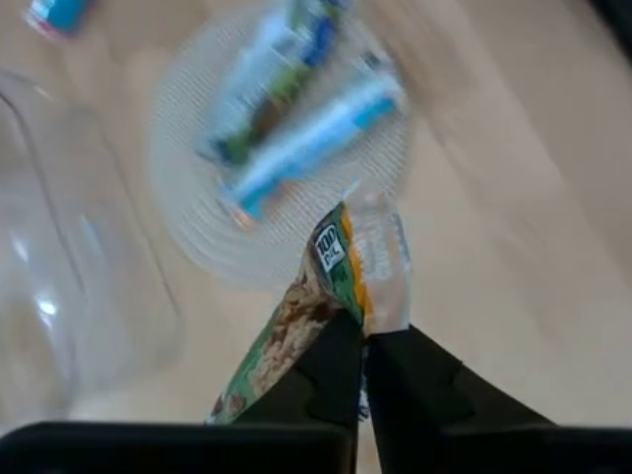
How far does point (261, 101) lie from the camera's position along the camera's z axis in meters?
0.290

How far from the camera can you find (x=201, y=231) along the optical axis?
13.29 inches

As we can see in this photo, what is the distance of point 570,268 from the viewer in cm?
24.9

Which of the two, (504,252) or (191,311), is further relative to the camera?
(191,311)

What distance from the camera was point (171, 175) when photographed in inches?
13.74

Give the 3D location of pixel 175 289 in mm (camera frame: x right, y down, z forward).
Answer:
(-108, 40, 353)

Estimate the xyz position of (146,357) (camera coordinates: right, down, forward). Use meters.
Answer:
(-0.135, 0.096, 0.365)

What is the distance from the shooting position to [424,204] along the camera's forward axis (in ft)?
0.914

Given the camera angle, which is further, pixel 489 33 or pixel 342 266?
pixel 489 33

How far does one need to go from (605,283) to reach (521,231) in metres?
0.048

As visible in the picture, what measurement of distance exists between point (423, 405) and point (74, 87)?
16.99 inches

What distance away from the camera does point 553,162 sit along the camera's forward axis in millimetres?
252

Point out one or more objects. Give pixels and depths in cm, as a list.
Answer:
- green-and-silver granola bar (317, 307): 11.0 cm

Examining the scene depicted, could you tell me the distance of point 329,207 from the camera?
297 mm

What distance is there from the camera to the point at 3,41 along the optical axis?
43.8cm

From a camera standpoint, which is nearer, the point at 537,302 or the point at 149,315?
the point at 537,302

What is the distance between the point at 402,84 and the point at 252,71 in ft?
0.304
